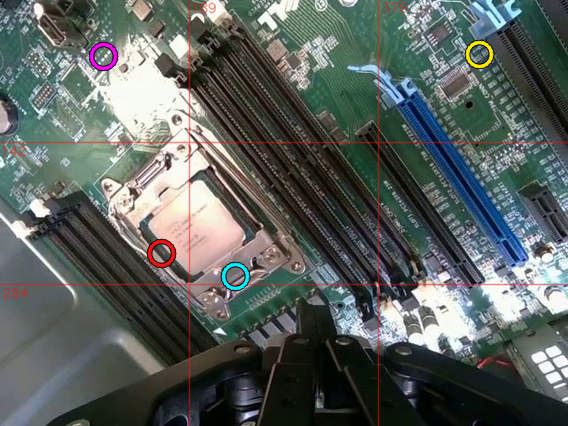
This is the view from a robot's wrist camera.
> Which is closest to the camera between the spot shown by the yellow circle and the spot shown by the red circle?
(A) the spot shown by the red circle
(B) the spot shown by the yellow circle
(B)
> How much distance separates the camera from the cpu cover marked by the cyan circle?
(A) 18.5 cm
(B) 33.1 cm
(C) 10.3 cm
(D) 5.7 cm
(A)
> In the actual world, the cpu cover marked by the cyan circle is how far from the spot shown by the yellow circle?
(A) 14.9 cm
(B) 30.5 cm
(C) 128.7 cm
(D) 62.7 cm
(A)
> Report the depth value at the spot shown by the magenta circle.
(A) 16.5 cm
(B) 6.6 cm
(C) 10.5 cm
(A)
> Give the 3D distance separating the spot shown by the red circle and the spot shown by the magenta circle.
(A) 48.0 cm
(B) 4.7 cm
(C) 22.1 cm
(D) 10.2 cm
(D)
